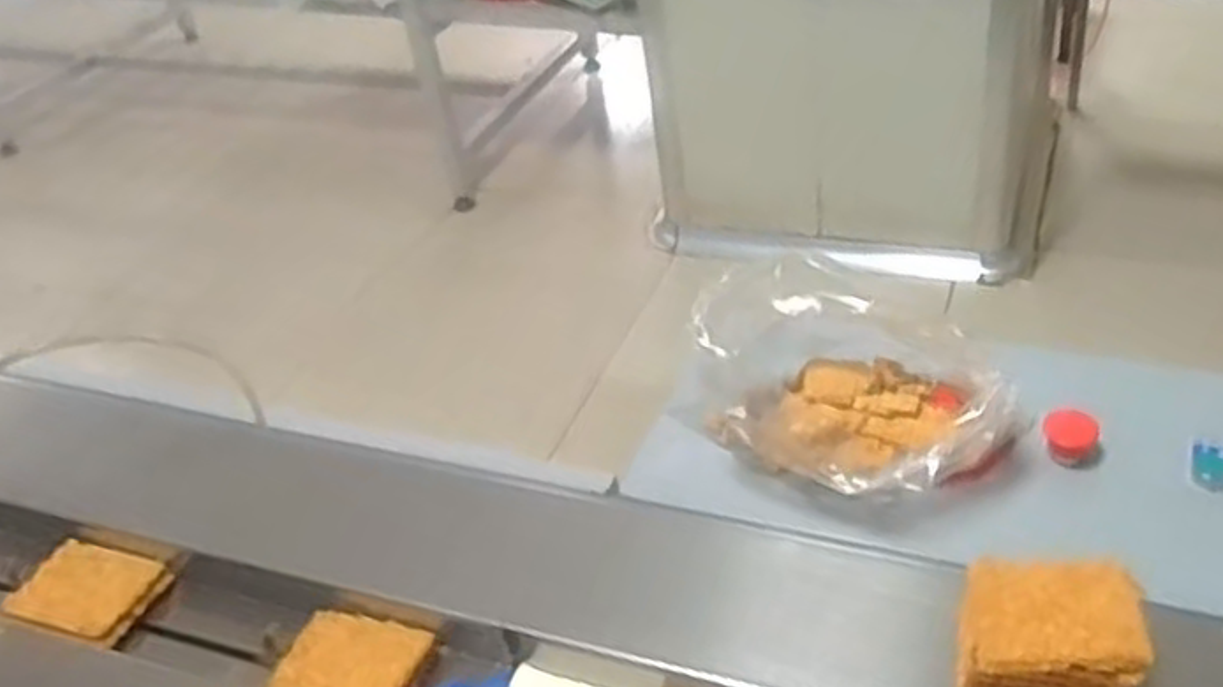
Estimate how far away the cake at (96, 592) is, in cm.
80.7
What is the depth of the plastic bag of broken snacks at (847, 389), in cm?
83.9
